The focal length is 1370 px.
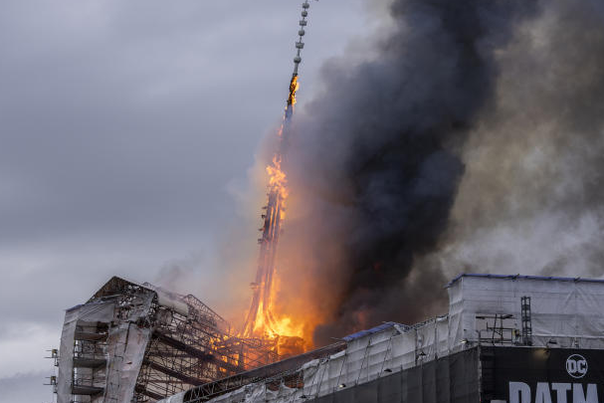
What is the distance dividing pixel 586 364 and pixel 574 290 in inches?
176

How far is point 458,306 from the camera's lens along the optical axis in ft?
235

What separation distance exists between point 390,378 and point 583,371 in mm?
11467

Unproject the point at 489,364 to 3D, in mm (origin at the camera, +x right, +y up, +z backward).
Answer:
(9361, -8165, -68564)

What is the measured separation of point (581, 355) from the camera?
69.3m

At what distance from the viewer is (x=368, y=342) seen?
79919mm

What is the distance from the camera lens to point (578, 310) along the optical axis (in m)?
71.8

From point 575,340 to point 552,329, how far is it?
144cm

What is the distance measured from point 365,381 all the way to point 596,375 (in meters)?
15.1

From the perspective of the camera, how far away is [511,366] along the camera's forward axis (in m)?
68.7

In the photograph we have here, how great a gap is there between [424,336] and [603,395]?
10430 millimetres

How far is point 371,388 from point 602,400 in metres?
14.1

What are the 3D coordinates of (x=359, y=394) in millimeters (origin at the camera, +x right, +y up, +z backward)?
(3309, -11064, -78441)

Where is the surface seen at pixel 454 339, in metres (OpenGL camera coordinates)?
(7.95, -7.22, -71.53)

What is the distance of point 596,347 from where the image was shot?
232 feet

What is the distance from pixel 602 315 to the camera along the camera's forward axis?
236 feet

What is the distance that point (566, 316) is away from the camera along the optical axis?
71.5 meters

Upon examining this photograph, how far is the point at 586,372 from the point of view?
6908 centimetres
